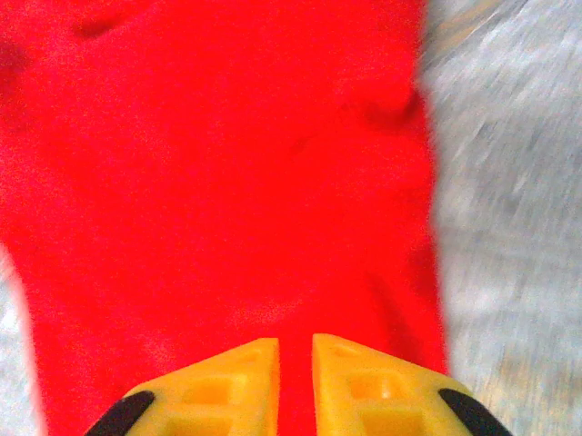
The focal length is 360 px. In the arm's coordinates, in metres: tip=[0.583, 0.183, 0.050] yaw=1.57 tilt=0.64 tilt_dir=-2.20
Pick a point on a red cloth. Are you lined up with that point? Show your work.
Red cloth: at (216, 167)
Spot straight below the gripper: (352, 308)
Gap right in the image ≈ -0.061 m
Gap up in the image ≈ 0.053 m
Image right, in the arm's axes = (cos(yaw), sin(yaw)) = (cos(1.57), sin(1.57)) = (0.001, 1.000)
Image up, in the arm's axes = (-sin(yaw), cos(yaw)) = (-1.000, 0.001)
Move = gap right × image right + gap up × image up = -0.061 × (0.001, 1.000) + 0.053 × (-1.000, 0.001) = (-0.053, -0.061) m
New position = tip + move = (0.583, 0.183) + (-0.053, -0.061) = (0.530, 0.122) m
Distance to move = √((-0.053)² + (-0.061)²) = 0.081 m
Lined up (within 0.02 m)? 0.081 ≥ 0.02, so no
